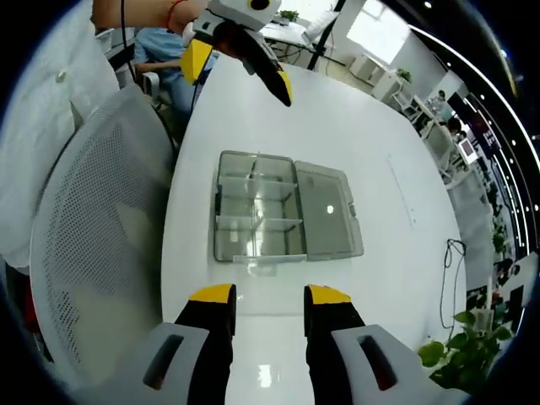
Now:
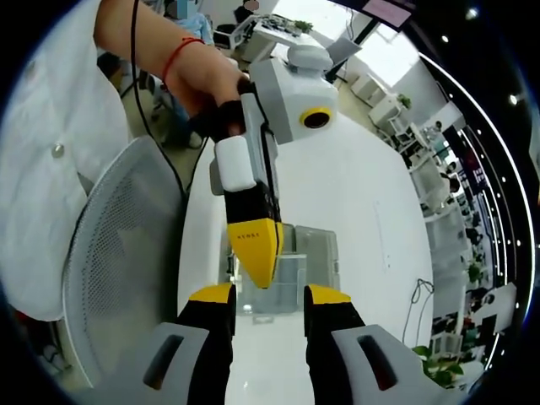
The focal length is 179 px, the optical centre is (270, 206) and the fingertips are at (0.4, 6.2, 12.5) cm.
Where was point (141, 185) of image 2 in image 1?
[129, 128]
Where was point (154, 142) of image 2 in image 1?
[143, 94]
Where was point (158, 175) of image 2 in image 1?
[147, 124]
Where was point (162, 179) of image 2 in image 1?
[151, 128]
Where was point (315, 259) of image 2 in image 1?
[324, 200]
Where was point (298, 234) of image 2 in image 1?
[299, 172]
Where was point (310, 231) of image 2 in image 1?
[314, 169]
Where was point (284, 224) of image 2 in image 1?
[281, 159]
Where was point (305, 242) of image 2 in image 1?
[309, 182]
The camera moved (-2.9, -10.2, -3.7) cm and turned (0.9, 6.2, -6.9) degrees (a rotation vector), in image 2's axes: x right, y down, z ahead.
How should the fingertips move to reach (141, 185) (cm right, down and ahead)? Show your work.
Same point in image 1: (129, 128)
Lens distortion: too large to triangulate
Depth ~ 18.9 cm
Right of the camera ~ -17.0 cm
Down from the camera ~ -2.8 cm
Offset = (right, down, depth) - fingertips = (-17.0, -2.8, 18.9) - (0.4, 6.2, 12.5) = (-17.4, -9.0, 6.4) cm
If I closed now, would that point be between the fingertips? no
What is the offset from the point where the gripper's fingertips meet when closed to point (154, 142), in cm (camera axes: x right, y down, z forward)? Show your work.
Same point in image 1: (143, 94)
Lens distortion: too large to triangulate
Depth ~ 20.0 cm
Right of the camera ~ -16.2 cm
Down from the camera ~ -9.0 cm
Offset = (right, down, depth) - fingertips = (-16.2, -9.0, 20.0) - (0.4, 6.2, 12.5) = (-16.6, -15.2, 7.5) cm
If I closed now, would that point be between the fingertips? no
